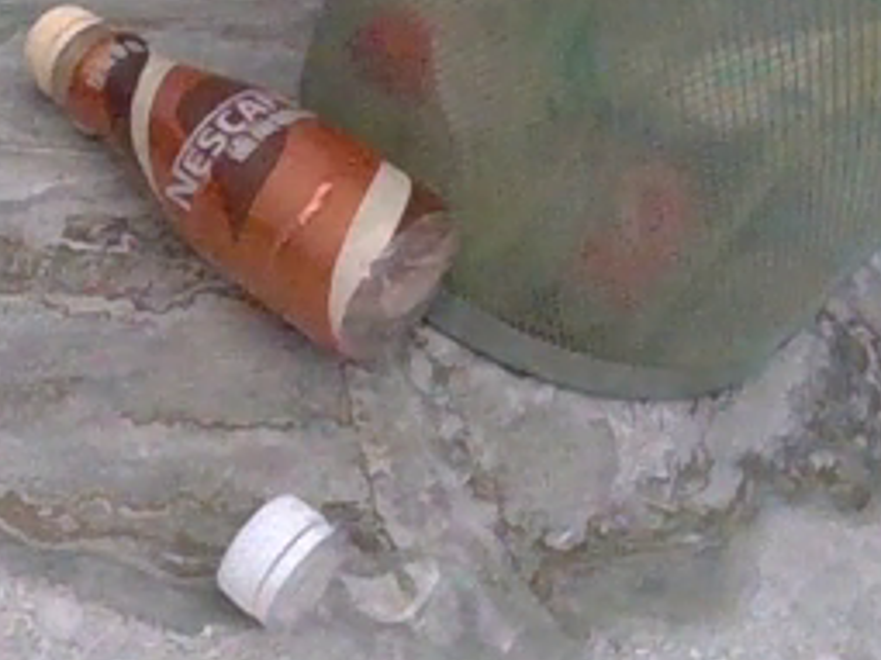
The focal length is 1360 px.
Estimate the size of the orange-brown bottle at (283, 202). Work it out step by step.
Physical size ~ 16.7 cm
Edge pixels: (36, 28), (426, 303)
Size in pixels = sqrt((426 - 36)**2 + (303 - 28)**2) = 477 px
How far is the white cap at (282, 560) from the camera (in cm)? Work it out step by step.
Physical size ~ 3.1 cm
Edge pixels: (239, 604), (325, 519)
Size in pixels = sqrt((325 - 239)**2 + (604 - 519)**2) = 121 px
Distance from the camera = focal length * physical size / size in pixels = 1360 * 3.1 / 121 = 34.8 cm
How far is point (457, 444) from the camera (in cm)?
43.3
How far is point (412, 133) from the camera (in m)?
0.440
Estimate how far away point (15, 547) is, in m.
0.362
